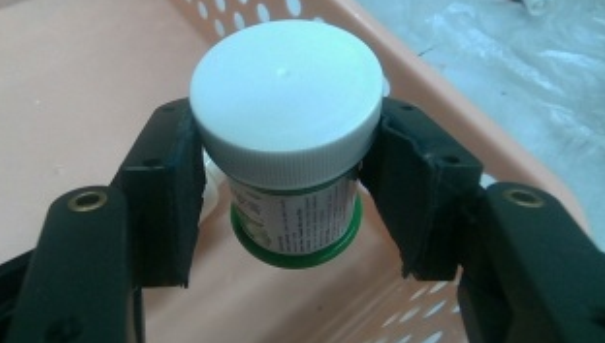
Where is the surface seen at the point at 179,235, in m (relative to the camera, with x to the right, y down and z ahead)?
(-0.020, 0.011, 0.068)

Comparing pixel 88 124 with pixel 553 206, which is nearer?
pixel 553 206

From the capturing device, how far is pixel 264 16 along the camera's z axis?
171 millimetres

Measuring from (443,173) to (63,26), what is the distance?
22.8 cm

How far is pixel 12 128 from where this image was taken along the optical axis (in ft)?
0.605

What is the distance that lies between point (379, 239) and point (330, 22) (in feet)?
0.312

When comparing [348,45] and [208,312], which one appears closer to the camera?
[348,45]

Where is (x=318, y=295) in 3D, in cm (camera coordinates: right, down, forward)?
(0.6, 5.0, 17.4)

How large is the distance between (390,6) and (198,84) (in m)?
0.212

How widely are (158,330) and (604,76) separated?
0.277 m

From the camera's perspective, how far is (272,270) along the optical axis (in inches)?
6.89

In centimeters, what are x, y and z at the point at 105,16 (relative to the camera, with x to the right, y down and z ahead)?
(-11.1, -8.7, 22.4)

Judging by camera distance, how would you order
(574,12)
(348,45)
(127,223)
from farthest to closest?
(574,12) > (348,45) > (127,223)

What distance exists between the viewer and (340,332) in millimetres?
168

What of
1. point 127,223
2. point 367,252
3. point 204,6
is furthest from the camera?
point 204,6

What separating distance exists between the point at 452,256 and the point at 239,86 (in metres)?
0.048

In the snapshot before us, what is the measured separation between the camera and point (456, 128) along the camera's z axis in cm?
12.8

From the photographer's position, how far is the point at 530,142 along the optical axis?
22.9 cm

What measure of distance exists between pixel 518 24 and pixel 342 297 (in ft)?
0.681

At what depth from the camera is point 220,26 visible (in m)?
0.203

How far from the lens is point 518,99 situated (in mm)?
241

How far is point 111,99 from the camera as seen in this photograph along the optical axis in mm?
200

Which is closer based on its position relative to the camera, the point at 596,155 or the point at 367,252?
the point at 367,252
